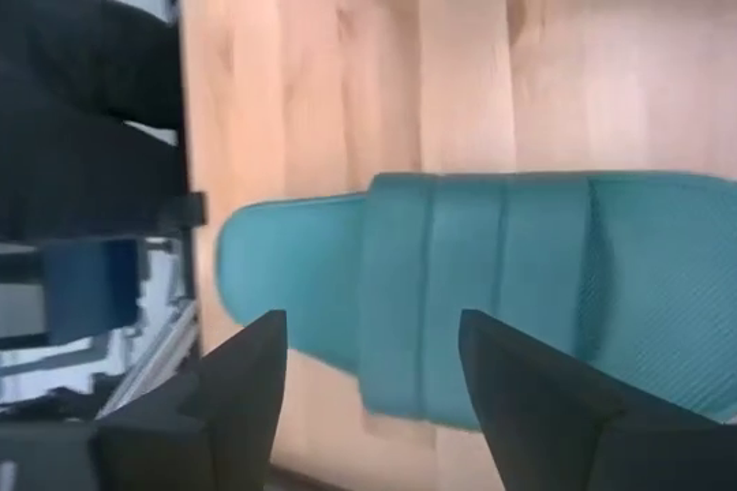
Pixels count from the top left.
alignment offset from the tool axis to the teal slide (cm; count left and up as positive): [-8.2, +0.1]
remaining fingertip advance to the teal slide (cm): 3.8
